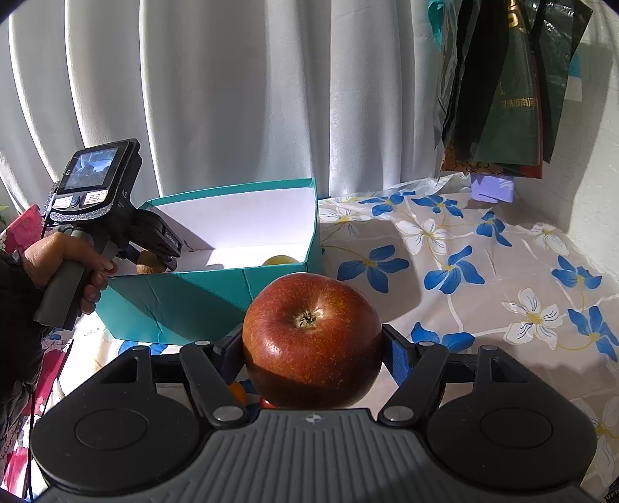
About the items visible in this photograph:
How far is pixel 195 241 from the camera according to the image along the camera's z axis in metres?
0.464

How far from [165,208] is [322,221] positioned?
273mm

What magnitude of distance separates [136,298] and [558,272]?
56.7 centimetres

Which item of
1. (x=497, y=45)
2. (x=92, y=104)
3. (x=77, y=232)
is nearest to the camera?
(x=77, y=232)

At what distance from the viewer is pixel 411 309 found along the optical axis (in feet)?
1.053

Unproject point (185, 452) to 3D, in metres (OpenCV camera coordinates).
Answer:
(-0.024, 0.036, 0.042)

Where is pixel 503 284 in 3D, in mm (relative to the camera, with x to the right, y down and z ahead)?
(259, 32, 331)

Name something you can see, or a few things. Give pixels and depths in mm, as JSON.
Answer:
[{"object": "teal box", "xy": [194, 302], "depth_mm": 259}, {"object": "small lilac box", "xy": [492, 187], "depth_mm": 382}, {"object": "flowered tablecloth", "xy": [484, 271], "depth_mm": 353}, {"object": "red apple", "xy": [312, 341], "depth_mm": 101}]

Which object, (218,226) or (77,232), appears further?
(218,226)

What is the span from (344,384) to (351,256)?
32.8 cm

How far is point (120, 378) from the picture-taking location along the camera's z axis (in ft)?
0.223

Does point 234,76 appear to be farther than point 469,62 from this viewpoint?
Yes

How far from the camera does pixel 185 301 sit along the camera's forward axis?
25.9 cm

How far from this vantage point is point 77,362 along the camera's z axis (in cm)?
28.0

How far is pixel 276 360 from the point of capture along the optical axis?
9.9 centimetres

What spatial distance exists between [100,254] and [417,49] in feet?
1.928

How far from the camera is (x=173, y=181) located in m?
0.491

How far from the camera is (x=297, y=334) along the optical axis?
103 mm
